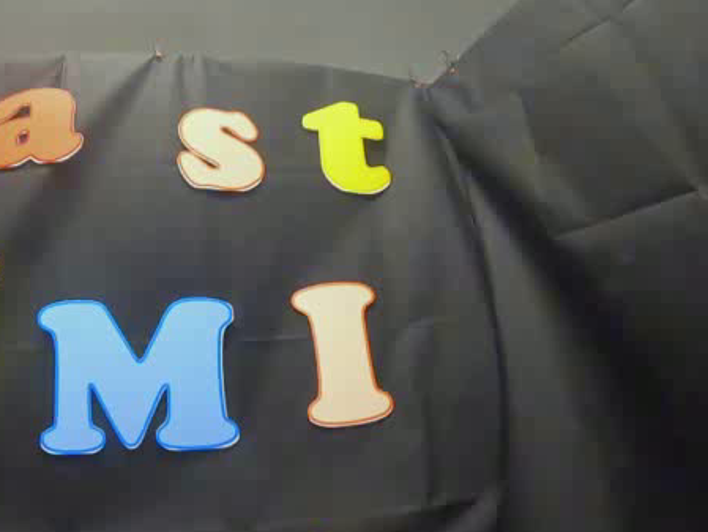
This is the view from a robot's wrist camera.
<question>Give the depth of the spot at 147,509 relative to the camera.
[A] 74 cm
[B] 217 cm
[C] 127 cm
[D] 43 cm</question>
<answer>[A]</answer>
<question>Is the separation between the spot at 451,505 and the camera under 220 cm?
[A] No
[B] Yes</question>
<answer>[B]</answer>
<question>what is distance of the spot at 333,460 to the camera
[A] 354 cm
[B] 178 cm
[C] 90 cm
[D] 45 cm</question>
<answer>[C]</answer>
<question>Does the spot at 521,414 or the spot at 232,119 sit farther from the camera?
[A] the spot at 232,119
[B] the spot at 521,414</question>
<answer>[A]</answer>
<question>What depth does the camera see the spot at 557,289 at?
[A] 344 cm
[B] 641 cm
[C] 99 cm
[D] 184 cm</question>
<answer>[C]</answer>
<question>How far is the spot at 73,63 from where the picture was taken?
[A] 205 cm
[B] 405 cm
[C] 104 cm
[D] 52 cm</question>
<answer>[C]</answer>
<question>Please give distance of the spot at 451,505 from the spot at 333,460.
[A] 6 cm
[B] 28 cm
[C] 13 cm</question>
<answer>[B]</answer>
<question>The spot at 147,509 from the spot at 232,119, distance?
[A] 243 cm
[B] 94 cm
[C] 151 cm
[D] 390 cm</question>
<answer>[B]</answer>
